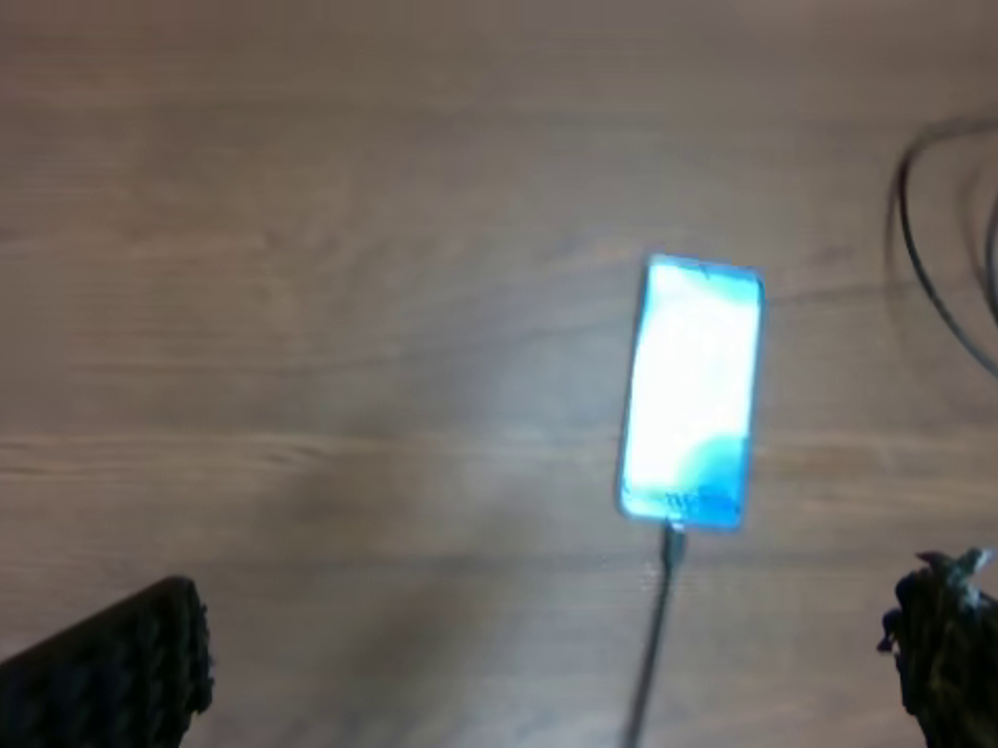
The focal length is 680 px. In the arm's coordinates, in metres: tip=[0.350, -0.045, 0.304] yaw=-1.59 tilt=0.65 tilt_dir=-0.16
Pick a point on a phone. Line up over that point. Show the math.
Phone: pixel (687, 439)
Where the gripper would land: (474, 526)
Offset right in the picture ≈ 0.127 m
Offset up in the picture ≈ 0.052 m
Picture right, in the arm's axes = (cos(yaw), sin(yaw)) = (cos(-1.59), sin(-1.59)) = (-0.019, -1.000)
Picture up, in the arm's axes = (-sin(yaw), cos(yaw)) = (1.000, -0.019)
Move = offset right · picture right + offset up · picture up = 0.127 · (-0.019, -1.000) + 0.052 · (1.000, -0.019) = (0.050, -0.128) m
New position = tip + move = (0.350, -0.045) + (0.050, -0.128) = (0.400, -0.173) m
Distance to move = √(0.050² + (-0.128)²) = 0.137 m
Lined up before the move (within 0.02 m)? 0.137 ≥ 0.02, so no
